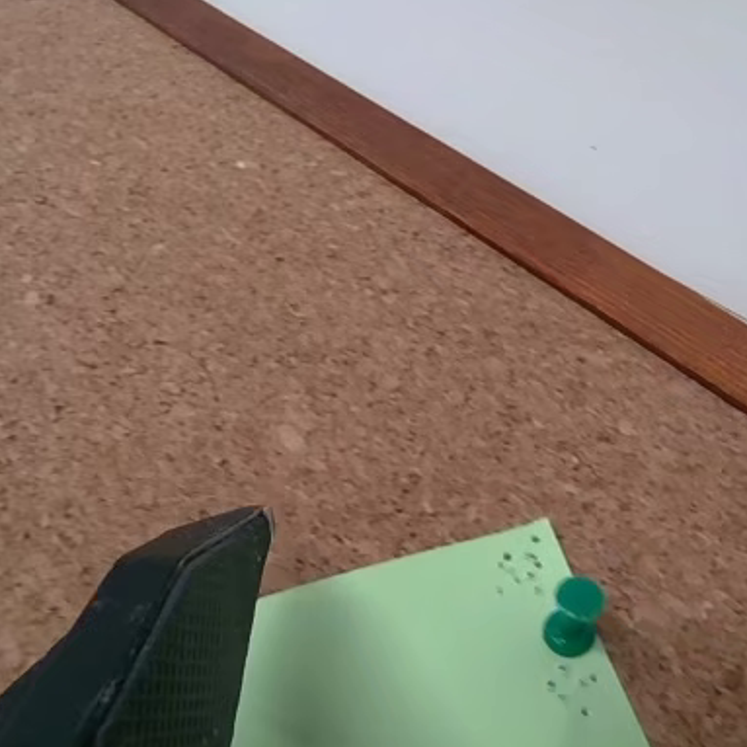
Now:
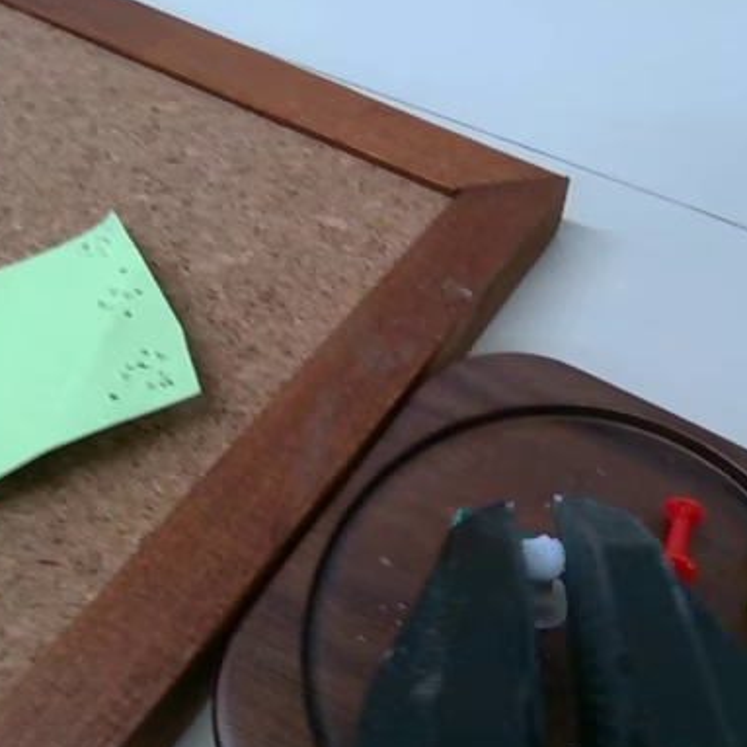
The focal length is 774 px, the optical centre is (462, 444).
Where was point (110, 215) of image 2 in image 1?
[538, 517]
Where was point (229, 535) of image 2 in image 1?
out of view
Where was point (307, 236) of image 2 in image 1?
out of view
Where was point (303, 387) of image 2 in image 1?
out of view
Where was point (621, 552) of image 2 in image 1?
on the gripper
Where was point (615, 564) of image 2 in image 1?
on the gripper
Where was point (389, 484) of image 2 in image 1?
out of view
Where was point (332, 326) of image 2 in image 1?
out of view
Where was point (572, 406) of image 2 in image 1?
out of view
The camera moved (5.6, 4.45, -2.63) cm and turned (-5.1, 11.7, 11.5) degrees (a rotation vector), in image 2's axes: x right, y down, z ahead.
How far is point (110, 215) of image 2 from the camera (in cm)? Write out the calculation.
Match in image 1: (538, 517)
Lens distortion: small
Without the rotation = (538, 517) rotated by (5.1, -11.7, -11.5) degrees = (386, 447)
Parallax in x = 386 - 110 = 276 px
Pixels from centre = 386 - 462 = -76 px
Depth = (focal length * move right - pixels from centre * move ahead) / parallax = (774 * 5.6 - (-76) * (-2.63)) / 276 = (4334.4 - 199.88) / 276 = 4134.52 / 276 = 15.0 cm
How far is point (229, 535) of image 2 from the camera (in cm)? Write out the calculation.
Match in image 1: out of view, so can't triangulate
Depth by eye ≈ 11.4 cm
